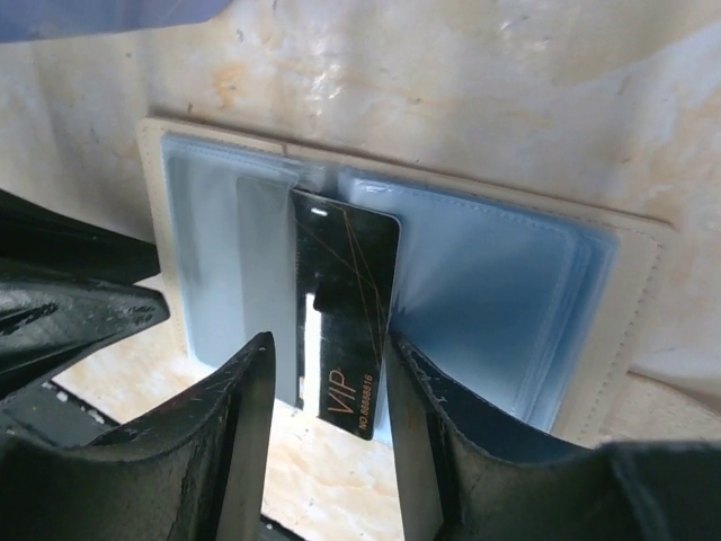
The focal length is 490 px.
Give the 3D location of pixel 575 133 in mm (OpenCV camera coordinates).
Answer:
(47, -30, 109)

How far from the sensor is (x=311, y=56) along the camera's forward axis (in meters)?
0.129

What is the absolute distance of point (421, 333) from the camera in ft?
0.492

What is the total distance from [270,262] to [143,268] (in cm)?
6.0

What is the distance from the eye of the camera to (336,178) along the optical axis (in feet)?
0.463

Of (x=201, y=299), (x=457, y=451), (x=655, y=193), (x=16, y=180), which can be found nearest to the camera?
(x=457, y=451)

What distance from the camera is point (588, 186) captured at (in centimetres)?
11.3

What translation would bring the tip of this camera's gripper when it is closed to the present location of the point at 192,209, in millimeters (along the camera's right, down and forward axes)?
(-51, -43, 24)

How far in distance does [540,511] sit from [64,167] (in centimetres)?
22.0

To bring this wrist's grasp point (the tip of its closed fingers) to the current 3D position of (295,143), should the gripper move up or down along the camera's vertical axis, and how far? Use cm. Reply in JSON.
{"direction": "up", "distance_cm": 5.9}

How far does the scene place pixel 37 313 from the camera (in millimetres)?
150

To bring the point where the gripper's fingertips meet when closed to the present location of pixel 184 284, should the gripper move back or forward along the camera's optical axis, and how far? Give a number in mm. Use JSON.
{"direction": "forward", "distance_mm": 43}

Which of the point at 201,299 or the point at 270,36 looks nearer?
the point at 270,36

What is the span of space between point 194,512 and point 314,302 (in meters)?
0.103

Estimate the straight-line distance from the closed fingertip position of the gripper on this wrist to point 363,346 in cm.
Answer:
1.5

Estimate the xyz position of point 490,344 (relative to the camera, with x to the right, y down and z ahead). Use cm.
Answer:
(3.7, 2.1, 14.1)

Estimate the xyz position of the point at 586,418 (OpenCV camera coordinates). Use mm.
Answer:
(63, 42, 138)

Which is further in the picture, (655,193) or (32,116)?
(32,116)

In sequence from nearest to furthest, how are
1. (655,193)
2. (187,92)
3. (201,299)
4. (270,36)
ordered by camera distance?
(655,193), (270,36), (187,92), (201,299)

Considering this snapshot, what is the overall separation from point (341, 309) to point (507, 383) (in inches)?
2.15

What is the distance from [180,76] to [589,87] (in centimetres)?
11.8

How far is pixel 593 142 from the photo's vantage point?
0.108 m

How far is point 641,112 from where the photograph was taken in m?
0.102

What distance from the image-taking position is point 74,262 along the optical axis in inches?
6.92

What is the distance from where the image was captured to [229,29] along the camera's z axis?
0.449 ft

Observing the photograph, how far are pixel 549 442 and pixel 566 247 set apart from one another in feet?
0.205

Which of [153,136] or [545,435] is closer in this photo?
[545,435]
